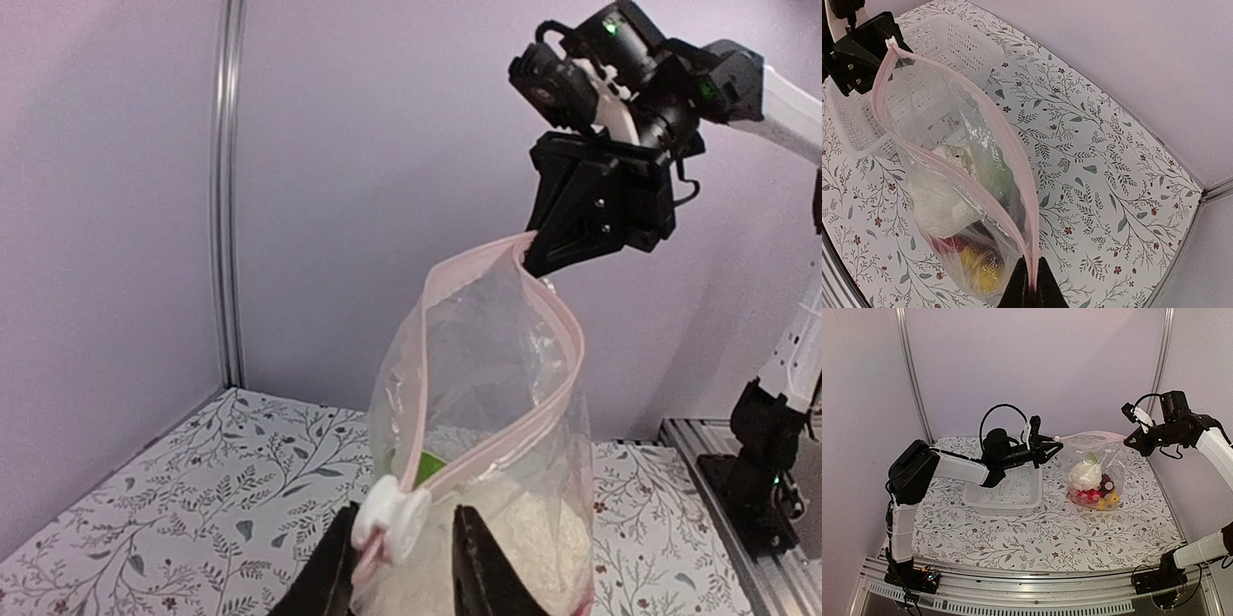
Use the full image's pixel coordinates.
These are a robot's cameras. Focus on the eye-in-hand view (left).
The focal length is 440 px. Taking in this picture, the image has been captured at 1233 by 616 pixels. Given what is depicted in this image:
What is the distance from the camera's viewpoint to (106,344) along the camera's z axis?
44.5cm

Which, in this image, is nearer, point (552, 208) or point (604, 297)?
point (552, 208)

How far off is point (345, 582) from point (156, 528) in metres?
0.422

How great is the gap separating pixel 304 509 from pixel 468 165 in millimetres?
478

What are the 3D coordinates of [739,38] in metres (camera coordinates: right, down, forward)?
(0.501, -0.400, 0.443)

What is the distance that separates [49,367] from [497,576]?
49.4cm

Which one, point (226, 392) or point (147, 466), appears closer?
point (147, 466)

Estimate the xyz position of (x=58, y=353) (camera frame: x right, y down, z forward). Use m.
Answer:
(-0.378, 0.055, 0.369)

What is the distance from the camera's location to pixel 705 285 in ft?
1.814

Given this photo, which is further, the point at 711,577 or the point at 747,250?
the point at 747,250

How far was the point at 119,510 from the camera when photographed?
0.369 m

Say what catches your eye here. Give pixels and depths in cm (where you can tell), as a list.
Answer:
- white slider (392,520): 8.2 cm
- zipper (575,350)

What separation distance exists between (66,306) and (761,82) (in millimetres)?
690

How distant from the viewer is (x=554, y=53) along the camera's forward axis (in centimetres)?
20.1

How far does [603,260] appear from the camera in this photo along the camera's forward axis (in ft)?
1.877

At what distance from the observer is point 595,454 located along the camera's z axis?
0.530 metres

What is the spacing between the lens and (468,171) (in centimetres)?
58.0

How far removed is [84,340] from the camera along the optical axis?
0.408m
